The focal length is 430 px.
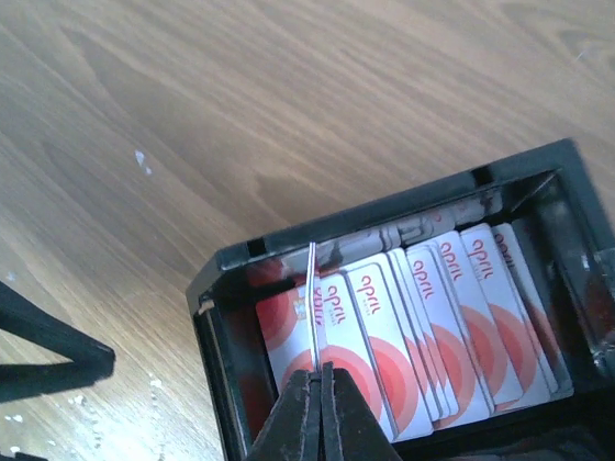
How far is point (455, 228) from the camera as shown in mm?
214

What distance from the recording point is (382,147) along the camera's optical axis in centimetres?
24.8

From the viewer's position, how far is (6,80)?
316 mm

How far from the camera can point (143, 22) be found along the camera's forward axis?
0.301m

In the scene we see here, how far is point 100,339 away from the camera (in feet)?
0.853

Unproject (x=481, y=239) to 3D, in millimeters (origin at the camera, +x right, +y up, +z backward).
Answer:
(87, -5, -211)

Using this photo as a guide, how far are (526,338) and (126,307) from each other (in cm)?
22.2

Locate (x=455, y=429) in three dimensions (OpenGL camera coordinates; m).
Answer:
(0.072, -0.097, -0.204)

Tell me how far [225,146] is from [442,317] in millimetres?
162

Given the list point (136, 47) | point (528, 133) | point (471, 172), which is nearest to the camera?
point (471, 172)

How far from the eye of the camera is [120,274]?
0.266m

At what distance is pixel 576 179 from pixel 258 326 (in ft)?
0.537

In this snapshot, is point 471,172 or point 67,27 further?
point 67,27

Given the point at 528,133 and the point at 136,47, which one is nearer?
the point at 528,133

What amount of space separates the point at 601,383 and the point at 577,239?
7.4cm

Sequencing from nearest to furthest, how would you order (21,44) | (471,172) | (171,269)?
(471,172)
(171,269)
(21,44)

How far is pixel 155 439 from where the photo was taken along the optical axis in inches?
9.48

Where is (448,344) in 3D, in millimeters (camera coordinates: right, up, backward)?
(69, -55, -206)

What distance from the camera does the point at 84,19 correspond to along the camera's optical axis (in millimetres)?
312

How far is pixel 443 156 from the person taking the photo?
9.44 inches

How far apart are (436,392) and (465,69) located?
0.179m

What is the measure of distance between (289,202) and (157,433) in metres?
0.152
